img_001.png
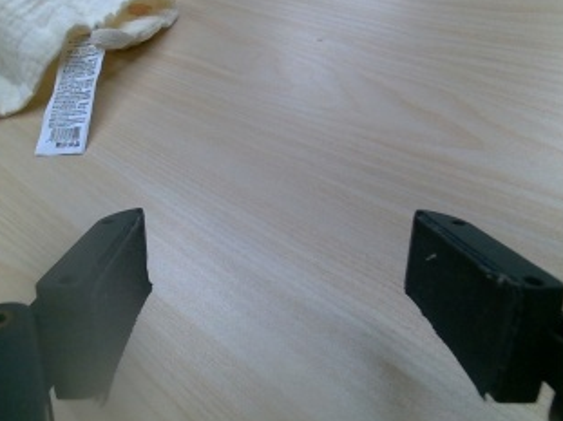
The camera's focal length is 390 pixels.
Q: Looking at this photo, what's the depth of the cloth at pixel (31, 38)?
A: ~21.4 cm.
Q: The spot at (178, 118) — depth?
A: ~20.3 cm.
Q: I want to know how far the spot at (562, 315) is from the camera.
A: ~7.4 cm.
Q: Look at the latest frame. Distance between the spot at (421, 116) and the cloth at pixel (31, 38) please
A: ~21.9 cm.
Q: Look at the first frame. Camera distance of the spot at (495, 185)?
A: ~16.4 cm.
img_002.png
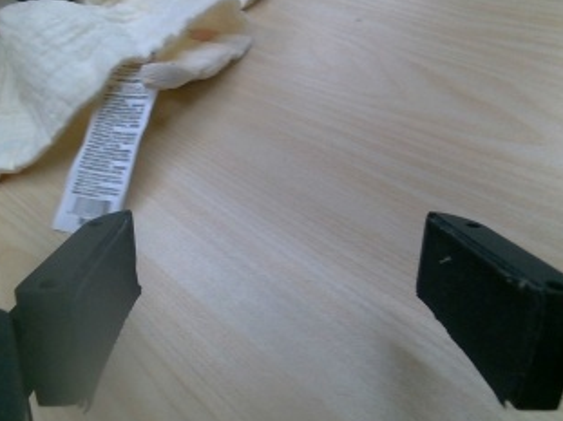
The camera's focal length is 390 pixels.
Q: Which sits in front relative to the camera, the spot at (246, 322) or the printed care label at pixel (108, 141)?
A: The spot at (246, 322).
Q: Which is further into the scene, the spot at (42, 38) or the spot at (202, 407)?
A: The spot at (42, 38).
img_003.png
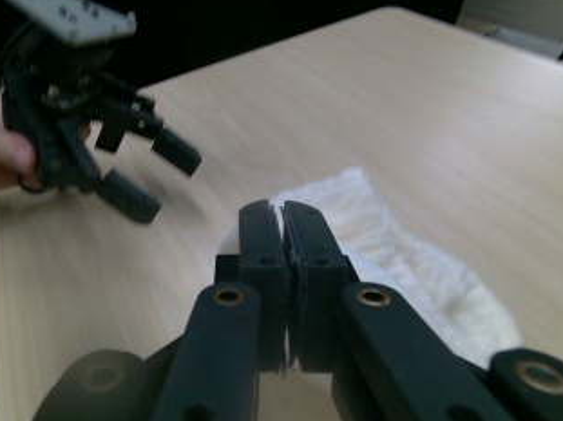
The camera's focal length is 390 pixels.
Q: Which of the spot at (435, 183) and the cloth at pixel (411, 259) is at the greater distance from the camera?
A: The spot at (435, 183).
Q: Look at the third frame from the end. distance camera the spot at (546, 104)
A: ~18.8 cm.
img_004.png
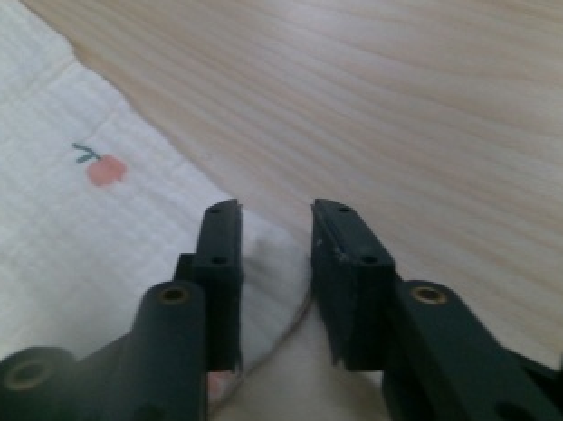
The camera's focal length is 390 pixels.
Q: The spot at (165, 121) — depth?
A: ~14.4 cm.
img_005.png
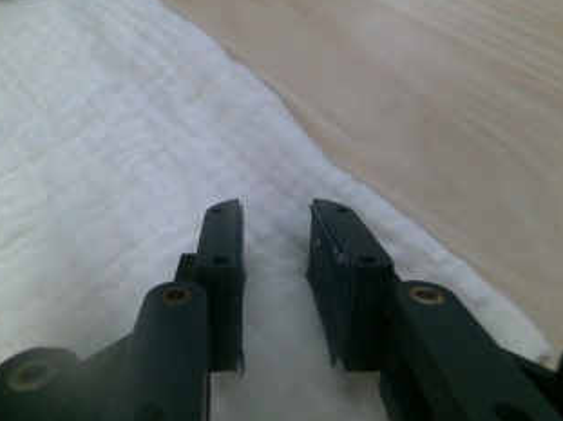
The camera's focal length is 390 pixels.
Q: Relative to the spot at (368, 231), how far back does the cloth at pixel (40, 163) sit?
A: ~5.2 cm.
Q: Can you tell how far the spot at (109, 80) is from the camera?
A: ~16.3 cm.
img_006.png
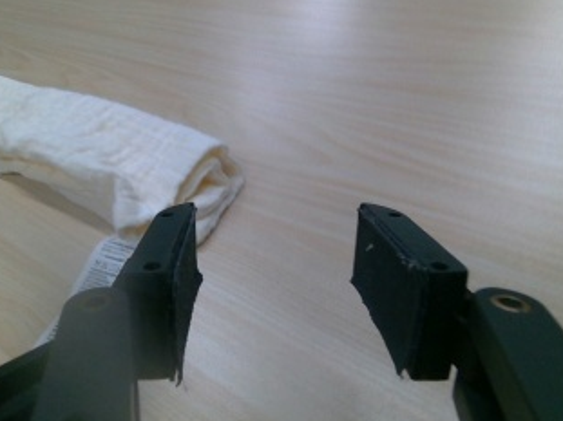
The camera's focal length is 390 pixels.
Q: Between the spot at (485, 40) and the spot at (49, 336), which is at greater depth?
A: The spot at (485, 40).
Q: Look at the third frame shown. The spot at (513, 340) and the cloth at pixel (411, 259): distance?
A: ~7.0 cm.
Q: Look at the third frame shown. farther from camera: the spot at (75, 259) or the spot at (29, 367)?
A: The spot at (75, 259).
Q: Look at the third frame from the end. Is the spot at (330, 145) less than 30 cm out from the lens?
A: Yep.
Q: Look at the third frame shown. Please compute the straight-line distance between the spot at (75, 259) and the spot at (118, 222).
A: ~4.5 cm.
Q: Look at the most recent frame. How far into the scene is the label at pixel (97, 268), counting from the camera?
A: ~18.8 cm.
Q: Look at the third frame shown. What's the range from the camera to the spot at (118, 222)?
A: ~31.8 cm.
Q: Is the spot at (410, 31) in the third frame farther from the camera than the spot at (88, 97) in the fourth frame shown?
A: Yep.
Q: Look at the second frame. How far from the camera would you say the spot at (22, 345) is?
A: ~5.9 cm.
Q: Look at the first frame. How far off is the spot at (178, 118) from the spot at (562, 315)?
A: ~17.9 cm.
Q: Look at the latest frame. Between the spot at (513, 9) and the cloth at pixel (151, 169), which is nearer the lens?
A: The cloth at pixel (151, 169).
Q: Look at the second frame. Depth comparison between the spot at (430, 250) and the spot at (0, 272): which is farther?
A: The spot at (0, 272).
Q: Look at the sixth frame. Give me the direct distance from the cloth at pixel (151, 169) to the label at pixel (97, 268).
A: ~5.7 cm.
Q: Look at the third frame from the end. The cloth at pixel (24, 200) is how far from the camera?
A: ~13.0 cm.
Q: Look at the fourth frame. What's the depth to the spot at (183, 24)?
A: ~17.3 cm.
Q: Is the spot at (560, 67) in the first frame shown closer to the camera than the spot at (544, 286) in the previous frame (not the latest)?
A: Nope.
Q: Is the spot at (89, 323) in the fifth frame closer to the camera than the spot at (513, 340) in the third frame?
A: Yep.
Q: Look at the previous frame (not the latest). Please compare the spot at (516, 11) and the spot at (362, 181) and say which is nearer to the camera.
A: The spot at (362, 181).
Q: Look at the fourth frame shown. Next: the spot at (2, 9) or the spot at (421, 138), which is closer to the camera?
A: The spot at (421, 138).
